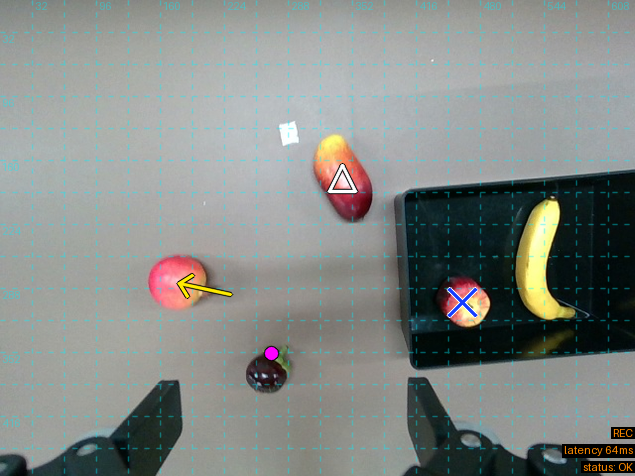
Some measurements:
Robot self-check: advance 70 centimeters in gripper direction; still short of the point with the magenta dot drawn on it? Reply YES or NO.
NO.
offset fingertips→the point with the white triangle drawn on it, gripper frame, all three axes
Right by 3.9 centimeters / up by 11.7 centimeters / forward by 36.3 centimeters.
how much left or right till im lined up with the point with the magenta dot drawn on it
Left by 6.6 centimeters.
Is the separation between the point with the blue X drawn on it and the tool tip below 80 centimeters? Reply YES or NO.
YES.
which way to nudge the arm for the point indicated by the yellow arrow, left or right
Left.
